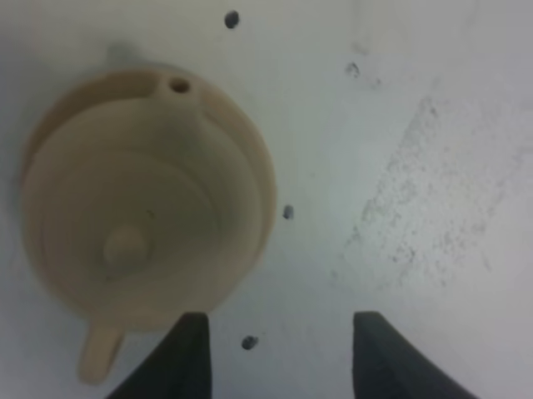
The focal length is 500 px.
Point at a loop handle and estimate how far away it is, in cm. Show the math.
Pixel: (98, 357)
Edge pixels: (83, 349), (113, 359)
Apparent size = √((113 − 83)² + (359 − 349)²) = 32 px
Real size ≈ 1.2 cm
Distance = focal length × real size / apparent size = 500 × 1.2 / 32 = 18.8 cm
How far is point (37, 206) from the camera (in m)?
0.181
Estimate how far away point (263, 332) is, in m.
0.246
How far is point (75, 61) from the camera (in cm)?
20.9
